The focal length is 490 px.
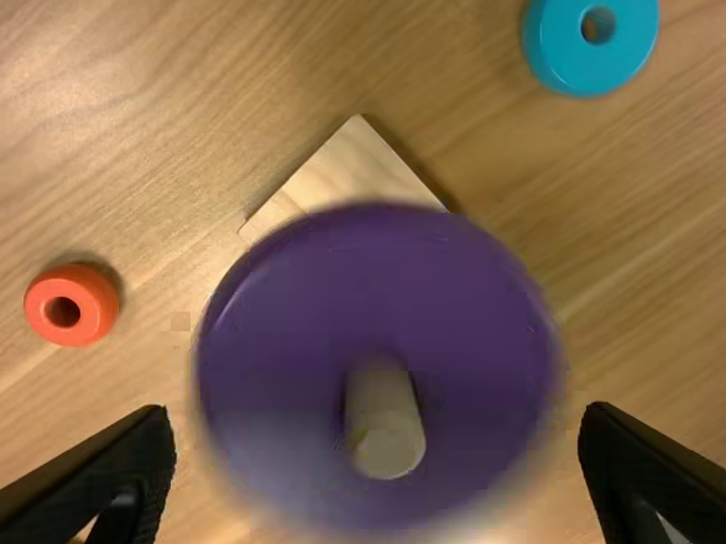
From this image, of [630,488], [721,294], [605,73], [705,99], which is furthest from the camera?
[721,294]

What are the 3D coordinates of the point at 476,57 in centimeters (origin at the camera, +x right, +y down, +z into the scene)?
(5.7, -10.7, 23.8)

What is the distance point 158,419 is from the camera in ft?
0.254

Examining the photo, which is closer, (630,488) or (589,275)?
(630,488)

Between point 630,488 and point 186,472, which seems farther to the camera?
point 186,472

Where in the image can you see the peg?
[387,439]

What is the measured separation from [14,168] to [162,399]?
145 millimetres

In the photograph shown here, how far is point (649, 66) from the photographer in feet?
0.801

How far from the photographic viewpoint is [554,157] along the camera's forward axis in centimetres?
25.6

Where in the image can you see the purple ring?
(283, 335)

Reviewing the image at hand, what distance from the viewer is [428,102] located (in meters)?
0.243

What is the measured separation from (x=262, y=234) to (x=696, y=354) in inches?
10.87

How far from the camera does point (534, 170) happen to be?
0.257 meters

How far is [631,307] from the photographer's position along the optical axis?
28.6cm

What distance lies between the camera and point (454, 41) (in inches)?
9.25

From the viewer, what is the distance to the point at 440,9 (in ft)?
0.755

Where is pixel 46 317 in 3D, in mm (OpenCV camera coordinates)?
(-160, 23, 246)

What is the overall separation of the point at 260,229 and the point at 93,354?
0.127m

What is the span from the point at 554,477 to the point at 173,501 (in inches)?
9.83
